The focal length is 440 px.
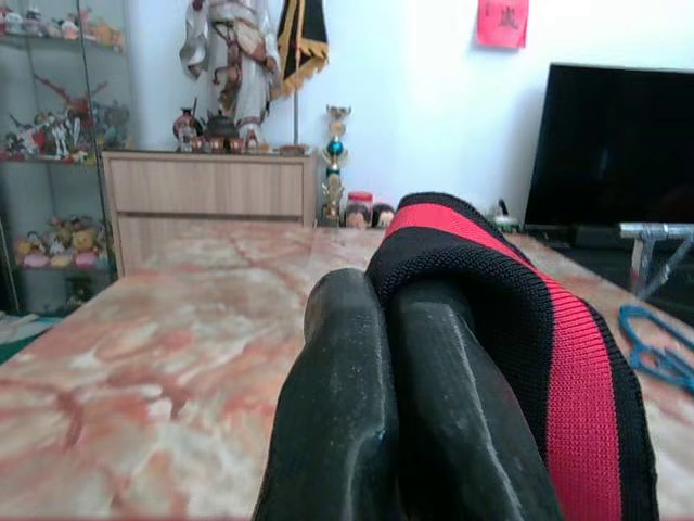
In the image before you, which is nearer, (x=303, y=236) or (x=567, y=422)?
(x=567, y=422)

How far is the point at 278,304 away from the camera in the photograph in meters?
0.642

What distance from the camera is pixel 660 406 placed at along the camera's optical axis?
17.31 inches

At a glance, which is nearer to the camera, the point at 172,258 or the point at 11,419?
the point at 11,419

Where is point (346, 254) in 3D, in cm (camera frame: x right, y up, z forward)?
(-1.2, 1.3, 90.9)

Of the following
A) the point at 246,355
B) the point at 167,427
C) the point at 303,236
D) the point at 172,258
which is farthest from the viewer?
the point at 303,236

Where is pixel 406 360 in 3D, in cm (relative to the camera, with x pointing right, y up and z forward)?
(0.8, -1.5, 6.8)

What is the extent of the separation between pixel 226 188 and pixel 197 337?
30.74 inches

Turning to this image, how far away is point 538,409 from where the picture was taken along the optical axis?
83 mm

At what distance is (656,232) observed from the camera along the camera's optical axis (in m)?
0.785

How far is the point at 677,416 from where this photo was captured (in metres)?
0.426

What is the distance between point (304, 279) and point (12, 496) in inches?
19.44

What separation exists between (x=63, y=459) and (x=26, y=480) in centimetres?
2.4

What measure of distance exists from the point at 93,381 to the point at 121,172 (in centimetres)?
94.1

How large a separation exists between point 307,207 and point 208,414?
0.929 meters

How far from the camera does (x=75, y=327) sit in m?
0.546

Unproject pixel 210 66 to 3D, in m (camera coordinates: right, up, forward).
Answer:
(-0.422, 0.579, 1.300)

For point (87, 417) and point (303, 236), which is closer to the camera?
point (87, 417)

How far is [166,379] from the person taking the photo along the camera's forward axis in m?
0.447

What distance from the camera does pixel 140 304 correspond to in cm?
62.2

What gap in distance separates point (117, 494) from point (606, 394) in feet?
1.117

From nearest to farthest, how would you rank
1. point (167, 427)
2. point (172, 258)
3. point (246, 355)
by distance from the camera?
point (167, 427) < point (246, 355) < point (172, 258)

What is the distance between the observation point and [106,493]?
308 millimetres
